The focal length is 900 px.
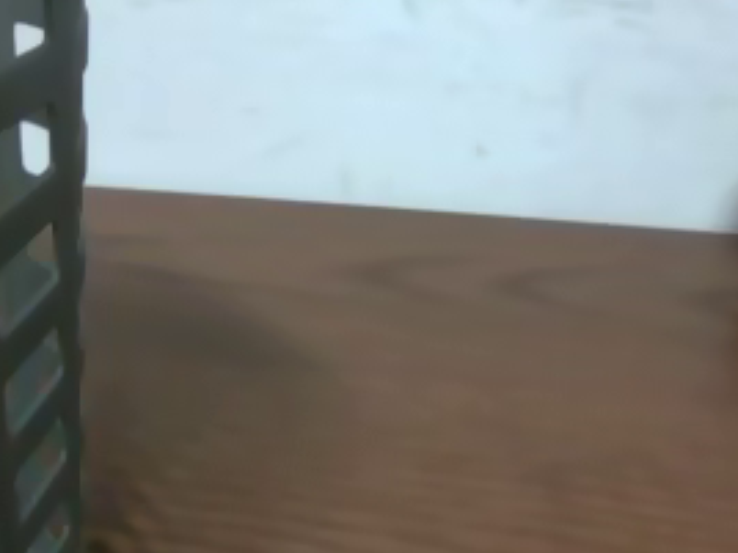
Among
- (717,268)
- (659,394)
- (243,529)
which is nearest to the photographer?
(243,529)

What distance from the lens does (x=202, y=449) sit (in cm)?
36.8

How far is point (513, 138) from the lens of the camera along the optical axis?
585mm

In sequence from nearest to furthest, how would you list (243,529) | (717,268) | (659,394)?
1. (243,529)
2. (659,394)
3. (717,268)

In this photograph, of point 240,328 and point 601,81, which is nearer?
point 240,328

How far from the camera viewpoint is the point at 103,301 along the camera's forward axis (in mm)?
473

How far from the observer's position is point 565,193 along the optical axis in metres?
0.599

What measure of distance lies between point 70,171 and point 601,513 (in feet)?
0.824

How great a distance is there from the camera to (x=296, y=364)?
429 mm

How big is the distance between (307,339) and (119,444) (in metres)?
0.116

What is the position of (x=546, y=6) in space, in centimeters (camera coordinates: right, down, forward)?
(10.5, -15.9, 55.1)

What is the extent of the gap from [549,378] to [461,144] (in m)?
0.209

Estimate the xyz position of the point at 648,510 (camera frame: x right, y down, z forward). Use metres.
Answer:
(0.111, 0.094, 0.352)

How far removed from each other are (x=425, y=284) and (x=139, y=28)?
244 millimetres

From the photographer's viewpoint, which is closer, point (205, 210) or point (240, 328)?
point (240, 328)

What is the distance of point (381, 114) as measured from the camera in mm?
583

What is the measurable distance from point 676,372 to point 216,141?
1.069ft

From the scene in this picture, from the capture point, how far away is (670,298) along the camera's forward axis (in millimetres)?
512

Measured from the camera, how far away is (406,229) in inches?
22.58

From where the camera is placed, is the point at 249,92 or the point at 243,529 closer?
the point at 243,529

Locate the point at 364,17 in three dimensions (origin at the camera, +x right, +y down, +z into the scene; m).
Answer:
(-0.003, -0.155, 0.558)

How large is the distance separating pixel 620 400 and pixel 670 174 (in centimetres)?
22.3

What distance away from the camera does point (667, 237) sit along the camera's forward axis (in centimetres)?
58.6
